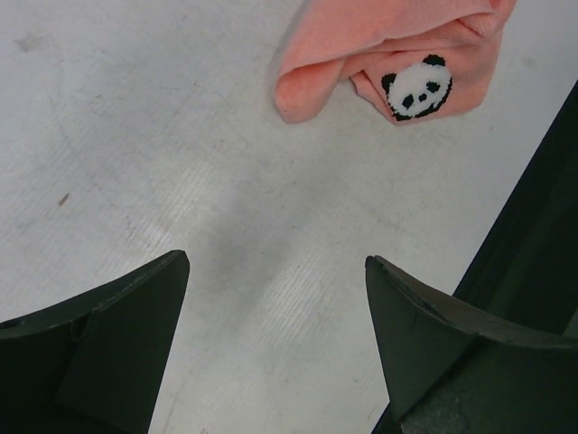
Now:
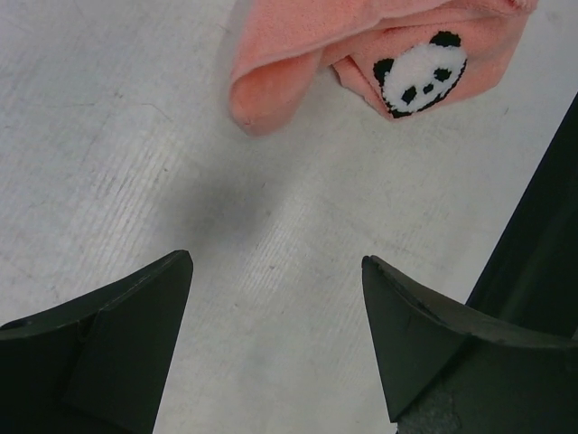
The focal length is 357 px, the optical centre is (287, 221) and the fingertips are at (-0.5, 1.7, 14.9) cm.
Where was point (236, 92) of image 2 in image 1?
[279, 87]
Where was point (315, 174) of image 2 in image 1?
[333, 158]
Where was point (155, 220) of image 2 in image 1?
[209, 175]
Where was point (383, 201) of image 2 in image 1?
[387, 186]
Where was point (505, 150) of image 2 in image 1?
[491, 159]
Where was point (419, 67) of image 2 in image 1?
[415, 80]
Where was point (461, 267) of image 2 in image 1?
[452, 252]
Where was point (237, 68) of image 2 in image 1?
[282, 68]
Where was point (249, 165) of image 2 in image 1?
[283, 144]
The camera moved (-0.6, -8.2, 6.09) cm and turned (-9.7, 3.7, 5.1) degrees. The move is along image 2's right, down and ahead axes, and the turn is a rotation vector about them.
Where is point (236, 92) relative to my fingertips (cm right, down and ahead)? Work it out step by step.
Match in image 1: (279, 87)
Lens distortion: small
Without the rotation = (279, 87) rotated by (9.7, -3.7, -5.1) degrees = (238, 14)
Disparity in y = 14 - 92 = -78 px
Pixels from centre = 14 - 221 = -207 px
Depth = (focal length · move down - pixels from centre · move ahead) / disparity = (357 · (-8.2) - (-207) · 6.09) / (-78) = (-2927.4 - (-1260.63)) / (-78) = -1666.77 / (-78) = 21.4 cm
Right of the camera = (x - centre x) · depth / focal length = (236 - 287) · 21.4 / 357 = -3.1 cm
Down from the camera = (y - centre y) · depth / focal length = (92 - 221) · 21.4 / 357 = -7.7 cm
From the fingertips = (right, down, depth) - fingertips = (-3.1, -7.7, 21.4) - (-0.5, 1.7, 14.9) = (-2.6, -9.4, 6.5) cm
Between the fingers? no
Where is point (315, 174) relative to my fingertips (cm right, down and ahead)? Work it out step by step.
Match in image 1: (333, 158)
Lens distortion: small
Without the rotation = (333, 158) rotated by (9.7, -3.7, -5.1) degrees = (303, 91)
Disparity in y = 91 - 174 = -83 px
Pixels from centre = 91 - 221 = -130 px
Depth = (focal length · move down - pixels from centre · move ahead) / disparity = (357 · (-8.2) - (-130) · 6.09) / (-83) = (-2927.4 - (-791.7)) / (-83) = -2135.7 / (-83) = 25.7 cm
Right of the camera = (x - centre x) · depth / focal length = (315 - 287) · 25.7 / 357 = 2.0 cm
Down from the camera = (y - centre y) · depth / focal length = (174 - 221) · 25.7 / 357 = -3.4 cm
From the fingertips = (right, down, depth) - fingertips = (2.0, -3.4, 25.7) - (-0.5, 1.7, 14.9) = (2.5, -5.1, 10.8) cm
Between the fingers? no
